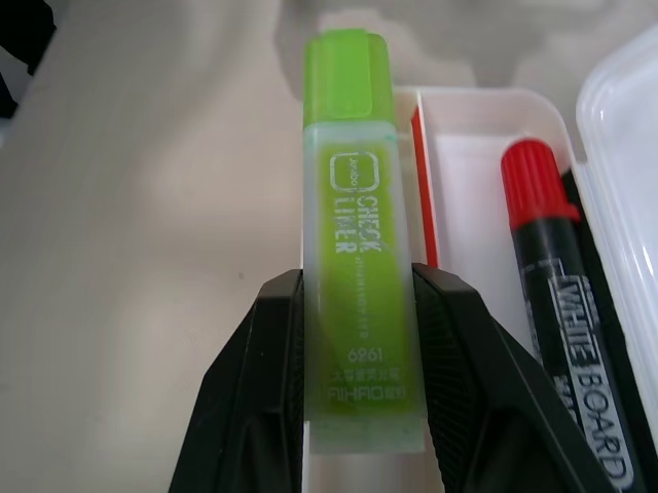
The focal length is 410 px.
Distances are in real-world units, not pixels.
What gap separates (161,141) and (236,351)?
11.4cm

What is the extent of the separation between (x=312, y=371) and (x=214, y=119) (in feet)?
0.370

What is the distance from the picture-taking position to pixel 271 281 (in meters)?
0.090

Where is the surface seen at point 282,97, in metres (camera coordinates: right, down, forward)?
(-0.017, -0.059, 0.161)

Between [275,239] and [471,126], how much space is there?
83 mm

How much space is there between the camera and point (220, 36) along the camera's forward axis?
0.178 meters

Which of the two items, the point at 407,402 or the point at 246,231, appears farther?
the point at 246,231

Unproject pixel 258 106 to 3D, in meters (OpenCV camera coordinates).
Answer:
(-0.026, -0.055, 0.159)

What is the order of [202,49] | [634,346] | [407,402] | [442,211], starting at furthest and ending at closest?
1. [202,49]
2. [442,211]
3. [634,346]
4. [407,402]

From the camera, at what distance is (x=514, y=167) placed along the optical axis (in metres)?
0.127

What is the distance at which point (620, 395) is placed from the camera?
97mm

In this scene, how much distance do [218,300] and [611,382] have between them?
10.6 cm

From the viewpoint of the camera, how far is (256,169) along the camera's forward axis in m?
0.145

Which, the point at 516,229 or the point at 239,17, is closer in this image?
the point at 516,229

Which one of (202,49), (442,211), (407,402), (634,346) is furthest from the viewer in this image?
(202,49)

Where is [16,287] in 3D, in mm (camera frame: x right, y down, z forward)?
(-100, 13, 130)

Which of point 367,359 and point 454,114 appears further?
point 454,114

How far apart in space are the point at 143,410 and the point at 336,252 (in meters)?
0.073

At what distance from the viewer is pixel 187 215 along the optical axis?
138 millimetres

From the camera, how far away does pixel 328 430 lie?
8.0cm

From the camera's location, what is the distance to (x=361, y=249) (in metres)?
0.089

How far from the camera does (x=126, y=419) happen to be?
11.2 centimetres

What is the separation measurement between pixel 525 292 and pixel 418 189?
0.048m
